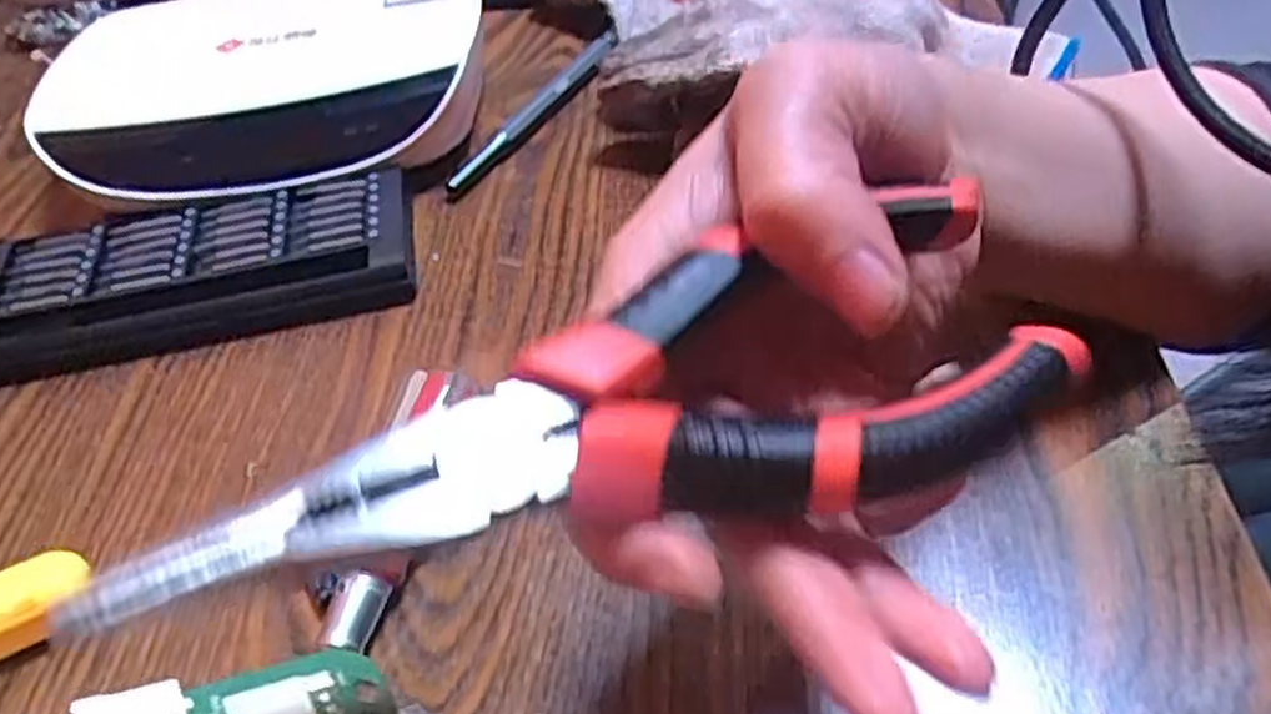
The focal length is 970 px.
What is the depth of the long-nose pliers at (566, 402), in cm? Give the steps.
Opposite edges: (49, 617), (1089, 369)
True size parallel to the image plane: about 16.9 cm
Apparent size = sqrt((1089 - 49)^2 + (617 - 369)^2) = 1069 px
Distance from the camera = focal length * true size / apparent size = 970 * 16.9 / 1069 = 15.3 cm
